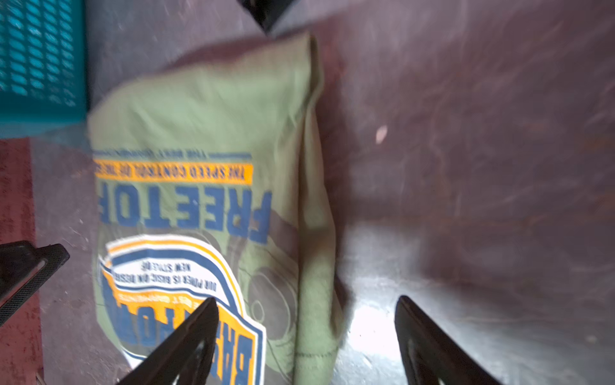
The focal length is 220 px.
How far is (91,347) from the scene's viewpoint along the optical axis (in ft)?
1.036

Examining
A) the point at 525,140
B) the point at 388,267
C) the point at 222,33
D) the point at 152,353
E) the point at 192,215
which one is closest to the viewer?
the point at 152,353

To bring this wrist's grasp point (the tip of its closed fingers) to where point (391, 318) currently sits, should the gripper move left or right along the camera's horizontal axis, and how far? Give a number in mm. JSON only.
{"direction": "right", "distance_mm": 49}

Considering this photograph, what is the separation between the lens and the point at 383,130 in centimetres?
11.5

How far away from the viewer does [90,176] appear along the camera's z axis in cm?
29.3

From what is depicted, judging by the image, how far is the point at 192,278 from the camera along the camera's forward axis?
14.8 centimetres

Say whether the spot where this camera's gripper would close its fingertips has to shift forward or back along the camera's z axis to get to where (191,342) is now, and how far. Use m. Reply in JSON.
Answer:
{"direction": "back", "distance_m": 0.021}

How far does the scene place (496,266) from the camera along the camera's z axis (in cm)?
9.5

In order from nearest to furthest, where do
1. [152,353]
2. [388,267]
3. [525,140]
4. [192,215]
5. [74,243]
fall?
[152,353]
[525,140]
[388,267]
[192,215]
[74,243]

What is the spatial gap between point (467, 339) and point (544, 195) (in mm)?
68

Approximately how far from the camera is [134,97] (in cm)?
14.3

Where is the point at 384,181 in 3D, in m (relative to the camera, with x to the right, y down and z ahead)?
(0.044, -0.003, 0.116)

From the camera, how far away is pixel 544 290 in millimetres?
88

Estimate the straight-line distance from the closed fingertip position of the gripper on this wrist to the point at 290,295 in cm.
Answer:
2.1

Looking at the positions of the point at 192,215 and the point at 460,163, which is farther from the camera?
the point at 192,215

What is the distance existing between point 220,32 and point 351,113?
0.125 m

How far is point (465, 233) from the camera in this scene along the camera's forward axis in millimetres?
100

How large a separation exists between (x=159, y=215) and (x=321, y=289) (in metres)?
0.121

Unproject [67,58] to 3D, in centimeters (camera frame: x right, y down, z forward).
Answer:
(-27.9, -14.2, 25.4)

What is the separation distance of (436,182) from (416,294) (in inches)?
2.14

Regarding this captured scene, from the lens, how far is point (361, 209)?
0.123m

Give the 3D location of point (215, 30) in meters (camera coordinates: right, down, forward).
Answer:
(-0.069, -0.115, 0.169)

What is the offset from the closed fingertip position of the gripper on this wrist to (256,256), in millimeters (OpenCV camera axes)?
(-26, -13, 29)

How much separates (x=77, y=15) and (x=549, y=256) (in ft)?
1.546

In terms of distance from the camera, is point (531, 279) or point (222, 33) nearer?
point (531, 279)

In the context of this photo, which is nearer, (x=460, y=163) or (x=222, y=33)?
(x=460, y=163)
